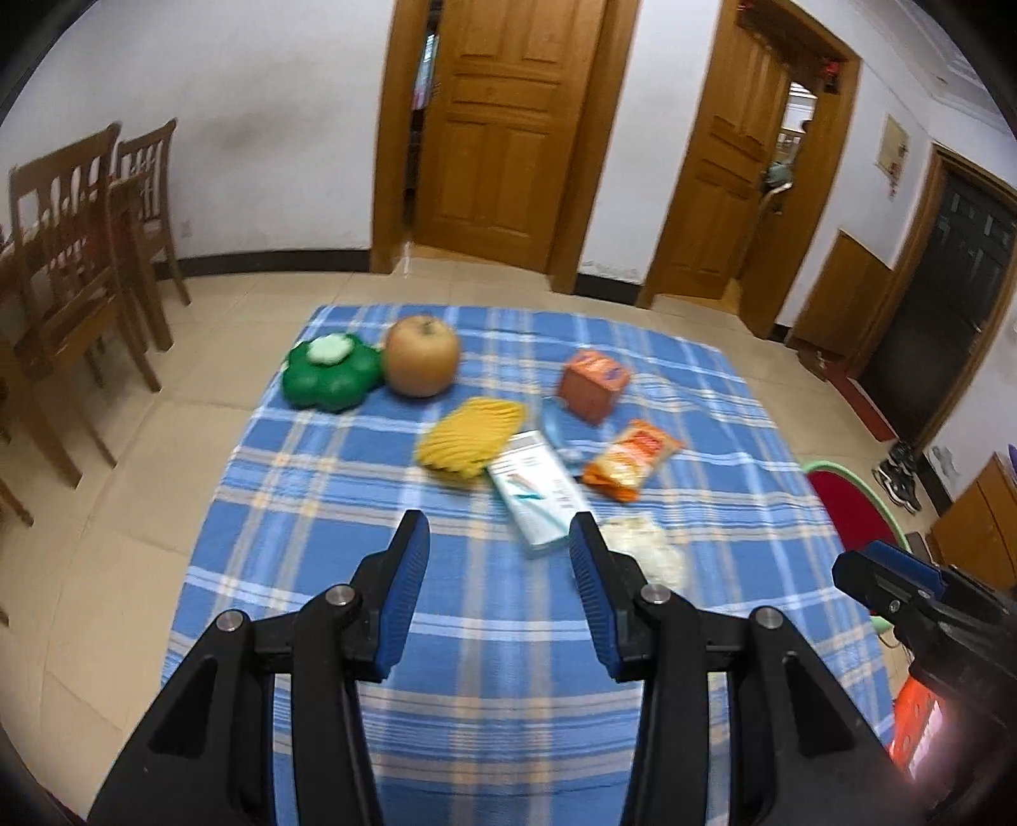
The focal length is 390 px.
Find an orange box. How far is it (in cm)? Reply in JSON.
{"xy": [595, 380], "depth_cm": 31.4}
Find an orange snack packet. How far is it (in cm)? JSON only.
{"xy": [623, 469], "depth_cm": 27.8}
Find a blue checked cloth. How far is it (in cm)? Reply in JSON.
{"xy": [499, 718], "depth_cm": 16.1}
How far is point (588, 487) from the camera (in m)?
0.29
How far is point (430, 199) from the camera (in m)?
1.87
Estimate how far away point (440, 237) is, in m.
1.99
